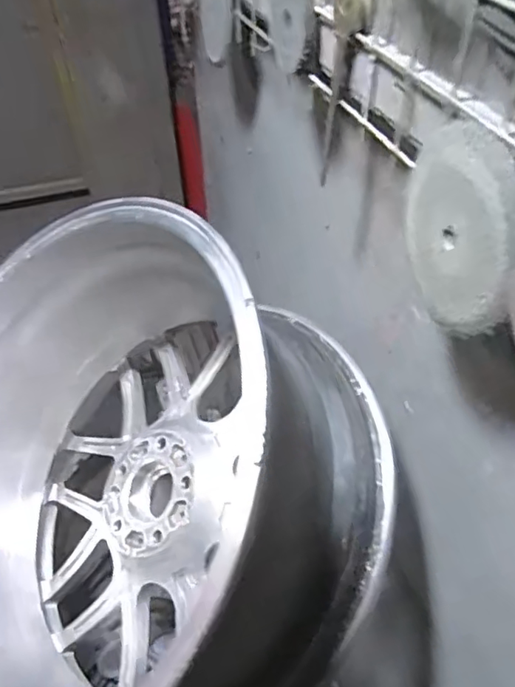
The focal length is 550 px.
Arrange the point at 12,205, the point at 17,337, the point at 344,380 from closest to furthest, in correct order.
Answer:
the point at 344,380
the point at 17,337
the point at 12,205

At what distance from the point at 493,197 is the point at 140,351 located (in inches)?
21.19

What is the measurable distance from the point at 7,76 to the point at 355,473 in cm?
149.7

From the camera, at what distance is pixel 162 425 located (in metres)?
0.645

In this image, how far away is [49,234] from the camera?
60.4 centimetres

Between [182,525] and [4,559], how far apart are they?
24.6cm

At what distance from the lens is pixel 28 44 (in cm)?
143.4

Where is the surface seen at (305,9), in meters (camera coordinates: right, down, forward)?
(0.043, -0.285, 0.510)

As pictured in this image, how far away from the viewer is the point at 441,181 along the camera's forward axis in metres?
0.363

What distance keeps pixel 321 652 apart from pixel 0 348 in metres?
0.474

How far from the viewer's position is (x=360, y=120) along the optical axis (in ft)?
1.518

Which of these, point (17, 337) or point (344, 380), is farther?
point (17, 337)

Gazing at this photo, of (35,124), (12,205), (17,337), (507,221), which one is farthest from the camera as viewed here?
(35,124)

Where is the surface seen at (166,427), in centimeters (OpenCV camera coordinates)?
(-10.5, 10.0, 63.4)

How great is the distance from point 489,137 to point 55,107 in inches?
62.24

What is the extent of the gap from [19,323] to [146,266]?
16.5 cm

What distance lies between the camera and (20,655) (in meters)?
0.594

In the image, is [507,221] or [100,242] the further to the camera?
[100,242]

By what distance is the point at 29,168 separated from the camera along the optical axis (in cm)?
181.7

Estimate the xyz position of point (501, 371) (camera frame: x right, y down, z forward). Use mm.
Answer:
(193, 24, 424)

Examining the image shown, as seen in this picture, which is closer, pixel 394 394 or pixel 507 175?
pixel 507 175

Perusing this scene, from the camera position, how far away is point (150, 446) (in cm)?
62.0

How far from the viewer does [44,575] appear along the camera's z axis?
69.3 cm
